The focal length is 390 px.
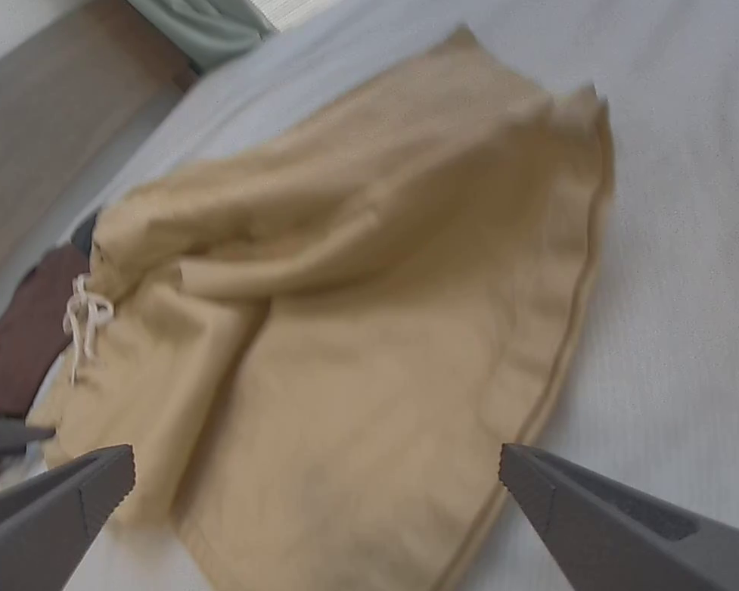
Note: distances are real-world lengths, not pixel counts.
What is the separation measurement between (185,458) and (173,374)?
0.055 meters

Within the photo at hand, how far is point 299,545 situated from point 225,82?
1014mm

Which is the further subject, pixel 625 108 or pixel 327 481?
pixel 625 108

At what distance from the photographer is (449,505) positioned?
0.120 metres

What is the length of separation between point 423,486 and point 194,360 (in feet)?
0.450

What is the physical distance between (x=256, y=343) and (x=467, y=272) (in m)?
0.120

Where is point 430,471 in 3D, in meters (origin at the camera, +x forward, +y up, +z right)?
(0.131, -0.061, 0.022)

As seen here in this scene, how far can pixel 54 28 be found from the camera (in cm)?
74.8

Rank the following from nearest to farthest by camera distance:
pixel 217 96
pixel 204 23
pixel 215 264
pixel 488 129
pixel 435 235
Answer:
pixel 488 129 → pixel 435 235 → pixel 215 264 → pixel 217 96 → pixel 204 23

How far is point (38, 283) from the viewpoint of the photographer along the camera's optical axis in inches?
17.32

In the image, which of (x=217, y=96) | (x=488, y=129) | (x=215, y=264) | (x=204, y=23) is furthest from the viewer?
(x=204, y=23)

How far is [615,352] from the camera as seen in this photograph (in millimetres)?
124

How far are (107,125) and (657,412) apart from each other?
1265mm

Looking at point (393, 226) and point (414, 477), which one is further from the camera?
point (393, 226)

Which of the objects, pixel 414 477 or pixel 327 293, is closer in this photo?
pixel 414 477

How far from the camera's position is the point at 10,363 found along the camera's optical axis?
359 millimetres

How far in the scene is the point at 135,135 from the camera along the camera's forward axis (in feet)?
3.218

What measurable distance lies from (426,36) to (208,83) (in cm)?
90.1

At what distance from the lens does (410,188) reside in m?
0.170

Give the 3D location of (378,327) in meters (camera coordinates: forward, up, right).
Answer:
(0.181, -0.015, 0.004)

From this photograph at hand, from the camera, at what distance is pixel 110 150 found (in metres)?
0.913

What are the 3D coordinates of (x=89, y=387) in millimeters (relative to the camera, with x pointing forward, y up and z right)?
(284, -86, -238)

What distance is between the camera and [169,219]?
25.9cm
